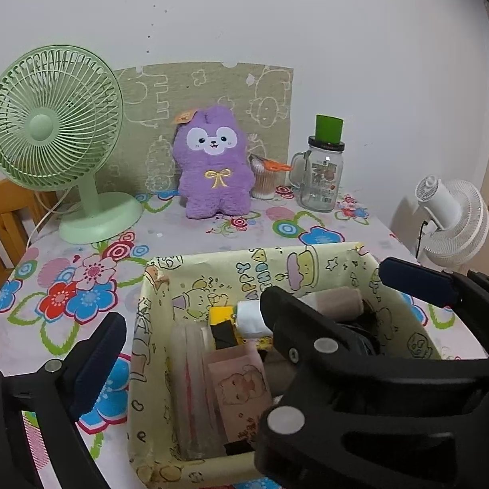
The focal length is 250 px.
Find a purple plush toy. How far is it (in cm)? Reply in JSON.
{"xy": [209, 146], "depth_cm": 40.5}
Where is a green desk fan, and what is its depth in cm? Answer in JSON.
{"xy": [53, 108], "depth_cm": 21.8}
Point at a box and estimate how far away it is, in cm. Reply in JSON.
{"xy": [180, 287], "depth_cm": 20.3}
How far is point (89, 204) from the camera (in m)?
0.407
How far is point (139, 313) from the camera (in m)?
0.146
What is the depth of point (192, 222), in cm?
42.8
